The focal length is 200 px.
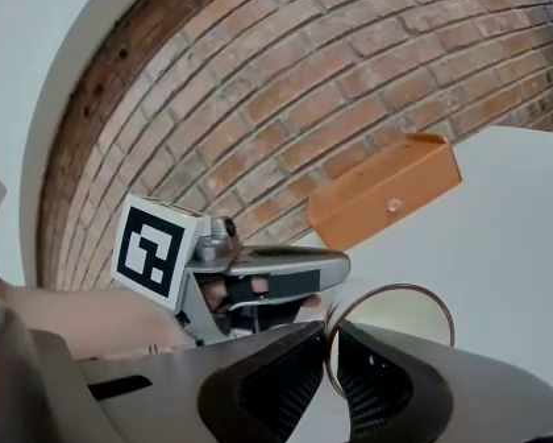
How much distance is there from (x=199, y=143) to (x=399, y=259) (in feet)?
1.437

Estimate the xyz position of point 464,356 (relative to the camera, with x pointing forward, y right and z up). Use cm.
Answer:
(4.5, 6.8, -5.4)

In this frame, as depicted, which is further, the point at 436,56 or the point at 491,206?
the point at 436,56

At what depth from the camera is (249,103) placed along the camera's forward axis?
1.211 feet

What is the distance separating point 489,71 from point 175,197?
794mm

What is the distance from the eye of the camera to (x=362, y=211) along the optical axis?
27.1 centimetres

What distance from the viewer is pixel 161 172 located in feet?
1.528

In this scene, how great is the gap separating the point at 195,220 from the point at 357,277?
0.681 feet

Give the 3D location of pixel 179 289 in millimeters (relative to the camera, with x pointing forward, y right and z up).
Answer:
(129, -66, -44)

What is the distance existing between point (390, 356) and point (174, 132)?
51.5 cm

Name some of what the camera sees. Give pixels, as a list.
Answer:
- clear cup (390, 317)

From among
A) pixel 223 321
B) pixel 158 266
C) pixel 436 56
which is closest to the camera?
pixel 158 266

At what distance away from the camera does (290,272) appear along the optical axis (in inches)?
5.86

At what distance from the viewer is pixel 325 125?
359 mm

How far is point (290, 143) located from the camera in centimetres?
38.6

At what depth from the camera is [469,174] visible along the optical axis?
0.216 meters

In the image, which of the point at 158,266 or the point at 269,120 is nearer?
the point at 158,266

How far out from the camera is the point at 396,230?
254mm
